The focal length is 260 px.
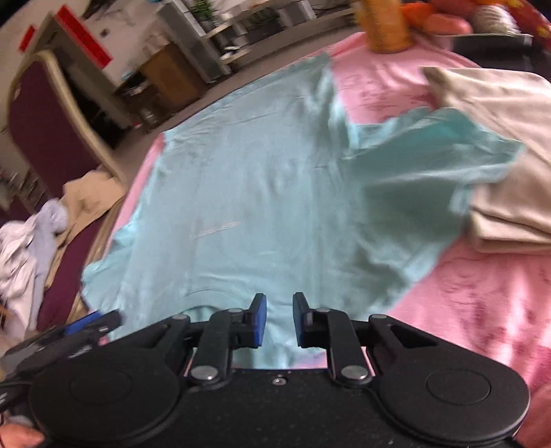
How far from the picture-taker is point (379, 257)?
17.1 centimetres

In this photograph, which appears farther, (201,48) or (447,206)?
(201,48)

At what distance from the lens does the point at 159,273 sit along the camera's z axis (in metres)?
0.283

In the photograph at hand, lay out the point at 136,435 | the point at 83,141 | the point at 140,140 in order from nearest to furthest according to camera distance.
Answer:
the point at 136,435
the point at 83,141
the point at 140,140

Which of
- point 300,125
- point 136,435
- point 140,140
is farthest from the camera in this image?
point 140,140

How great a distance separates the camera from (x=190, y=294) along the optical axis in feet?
0.787

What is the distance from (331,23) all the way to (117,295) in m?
2.392

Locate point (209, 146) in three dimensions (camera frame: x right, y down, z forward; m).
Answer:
(-0.119, -0.155, 0.398)

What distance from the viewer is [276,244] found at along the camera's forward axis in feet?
0.735

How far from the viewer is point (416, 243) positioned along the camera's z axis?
0.162 m

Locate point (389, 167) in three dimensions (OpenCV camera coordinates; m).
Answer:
(0.091, -0.060, 0.197)

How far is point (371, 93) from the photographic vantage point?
28.8 centimetres

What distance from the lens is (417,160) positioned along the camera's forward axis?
0.591 feet

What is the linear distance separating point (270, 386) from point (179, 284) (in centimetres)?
22.8

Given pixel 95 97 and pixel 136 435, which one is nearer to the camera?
pixel 136 435

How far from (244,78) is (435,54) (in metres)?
1.839

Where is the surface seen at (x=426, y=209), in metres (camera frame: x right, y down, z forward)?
(0.105, -0.022, 0.165)

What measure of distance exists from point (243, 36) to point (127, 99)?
1.237 m

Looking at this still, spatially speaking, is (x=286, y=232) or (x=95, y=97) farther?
(x=95, y=97)

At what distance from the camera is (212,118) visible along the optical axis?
465 mm

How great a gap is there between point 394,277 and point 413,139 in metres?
0.118

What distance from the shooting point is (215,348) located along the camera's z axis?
6.7cm

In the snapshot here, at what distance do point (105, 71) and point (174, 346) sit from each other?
310.6 centimetres
